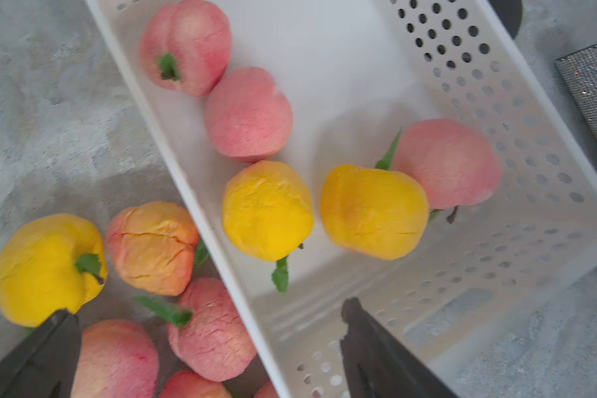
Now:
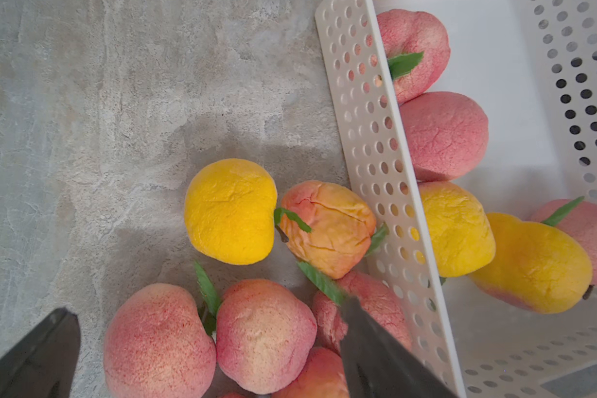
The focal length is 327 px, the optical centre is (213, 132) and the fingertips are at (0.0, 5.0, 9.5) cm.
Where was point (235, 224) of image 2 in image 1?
[22, 295]
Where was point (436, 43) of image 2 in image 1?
[197, 31]
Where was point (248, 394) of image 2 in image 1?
out of view
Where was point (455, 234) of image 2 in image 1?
[257, 222]
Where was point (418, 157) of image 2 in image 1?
[223, 149]
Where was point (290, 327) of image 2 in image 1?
[108, 373]
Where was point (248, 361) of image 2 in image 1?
out of view
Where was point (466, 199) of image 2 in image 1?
[264, 180]
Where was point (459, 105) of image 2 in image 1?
[238, 86]
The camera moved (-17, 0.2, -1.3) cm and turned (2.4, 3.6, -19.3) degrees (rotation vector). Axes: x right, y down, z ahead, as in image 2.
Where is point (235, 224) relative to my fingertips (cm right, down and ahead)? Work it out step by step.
Match in image 1: (22, 295)
Lens distortion: small
Without the rotation = (22, 295) rotated by (-2.4, -3.6, 19.3) degrees = (-59, 239)
Parallax in x = -59 - 235 = -294 px
Pixels from centre = -59 - 213 = -272 px
Depth = (focal length × move right - pixels from centre × move ahead) / parallax = (327 × (-17) - (-272) × (-1.3)) / (-294) = (-5559 - 353.6) / (-294) = -5912.6 / (-294) = 20.1 cm
Right of the camera ≈ 1.3 cm
Down from the camera ≈ 5.3 cm
From the fingertips = (right, down, depth) - fingertips = (1.3, 5.3, 20.1) - (0.0, 5.0, 9.5) = (1.3, 0.3, 10.6) cm
If I closed now, would that point be between the fingertips? no
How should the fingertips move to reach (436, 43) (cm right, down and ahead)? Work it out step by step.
Match in image 1: (197, 31)
Lens distortion: small
Without the rotation = (197, 31) rotated by (-2.4, -3.6, 19.3) degrees = (209, 42)
Parallax in x = 209 - 436 = -227 px
Pixels from centre = 209 - 213 = -4 px
Depth = (focal length × move right - pixels from centre × move ahead) / parallax = (327 × (-17) - (-4) × (-1.3)) / (-227) = (-5559 - 5.2) / (-227) = -5564.2 / (-227) = 24.5 cm
Right of the camera ≈ 16.8 cm
Down from the camera ≈ -6.3 cm
From the fingertips = (right, down, depth) - fingertips = (16.8, -6.3, 24.5) - (0.0, 5.0, 9.5) = (16.8, -11.3, 15.0) cm
If I closed now, would that point be between the fingertips? no
